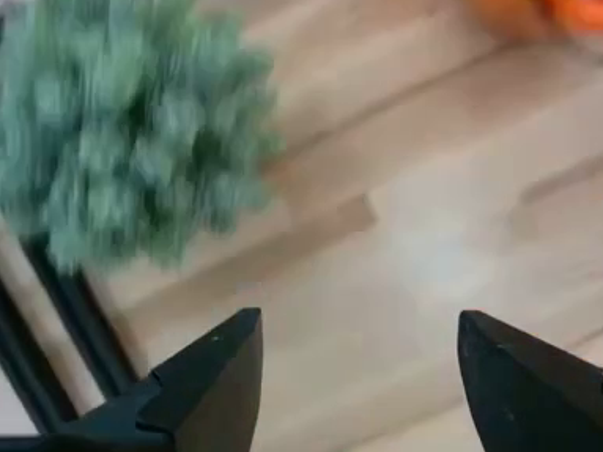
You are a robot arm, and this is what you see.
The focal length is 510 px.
Query: Please tell me the depth of point <55, 153> as seen from the camera. Give it in cm.
Result: 22.5 cm
Query: Please tell me the depth of point <542, 233> as seen from the camera. Give it in cm.
Result: 35.3 cm
Query: Please tell me the depth of point <525, 111> as seen from the camera. Give it in cm.
Result: 34.5 cm
